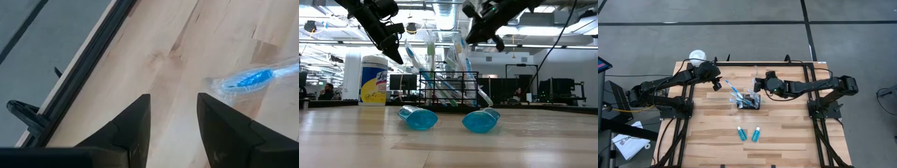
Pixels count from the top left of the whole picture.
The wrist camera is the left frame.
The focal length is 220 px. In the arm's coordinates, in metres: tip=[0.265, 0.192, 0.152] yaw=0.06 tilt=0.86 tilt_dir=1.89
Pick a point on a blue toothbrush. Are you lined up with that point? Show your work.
Blue toothbrush: at (288, 68)
Spot straight below the gripper: (204, 139)
Gap right in the picture ≈ 0.066 m
Gap up in the picture ≈ 0.025 m
Picture right, in the arm's axes = (cos(yaw), sin(yaw)) = (cos(0.06), sin(0.06)) = (0.998, 0.060)
Picture up, in the arm's axes = (-sin(yaw), cos(yaw)) = (-0.060, 0.998)
Move = gap right · picture right + gap up · picture up = 0.066 · (0.998, 0.060) + 0.025 · (-0.060, 0.998) = (0.064, 0.029) m
New position = tip + move = (0.265, 0.192) + (0.064, 0.029) = (0.329, 0.221) m
Distance to move = √(0.064² + 0.029²) = 0.070 m
Lined up (within 0.02 m)? 0.070 ≥ 0.02, so no
